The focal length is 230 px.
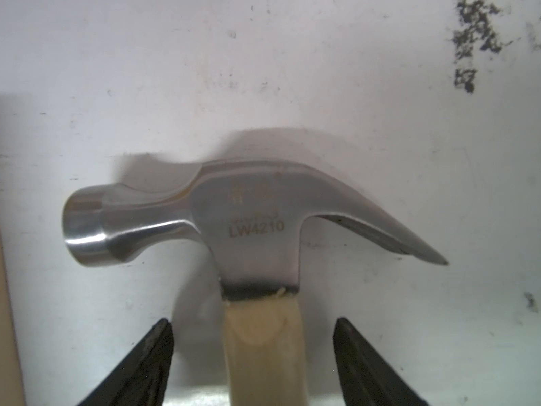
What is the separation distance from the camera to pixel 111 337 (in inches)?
3.62

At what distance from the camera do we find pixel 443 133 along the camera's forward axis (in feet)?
0.385

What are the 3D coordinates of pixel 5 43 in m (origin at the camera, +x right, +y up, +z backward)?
(-0.123, 0.069, -0.095)

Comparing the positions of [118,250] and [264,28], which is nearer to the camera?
[118,250]

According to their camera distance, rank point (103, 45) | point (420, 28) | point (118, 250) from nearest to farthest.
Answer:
point (118, 250), point (103, 45), point (420, 28)

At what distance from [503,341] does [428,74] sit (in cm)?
12.2

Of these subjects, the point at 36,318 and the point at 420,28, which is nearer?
the point at 36,318

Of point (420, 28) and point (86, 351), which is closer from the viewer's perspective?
point (86, 351)

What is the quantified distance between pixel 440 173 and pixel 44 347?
189 mm

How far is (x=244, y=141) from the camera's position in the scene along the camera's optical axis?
4.15 inches

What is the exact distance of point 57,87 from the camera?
9.6cm

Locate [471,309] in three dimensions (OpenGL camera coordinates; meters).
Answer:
(0.091, -0.045, -0.112)

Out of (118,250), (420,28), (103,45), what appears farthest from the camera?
(420,28)

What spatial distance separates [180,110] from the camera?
0.103 metres

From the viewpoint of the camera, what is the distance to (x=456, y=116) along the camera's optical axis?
0.119 m

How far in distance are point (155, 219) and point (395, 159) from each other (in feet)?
0.359

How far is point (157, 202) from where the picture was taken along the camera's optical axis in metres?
0.080

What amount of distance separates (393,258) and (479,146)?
68 millimetres

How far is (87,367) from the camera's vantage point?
0.294 feet

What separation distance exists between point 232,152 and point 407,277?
97mm

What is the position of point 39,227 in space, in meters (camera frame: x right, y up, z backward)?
(-0.100, -0.010, -0.091)

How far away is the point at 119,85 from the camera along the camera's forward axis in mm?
100

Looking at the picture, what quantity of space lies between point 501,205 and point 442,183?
1.19 inches
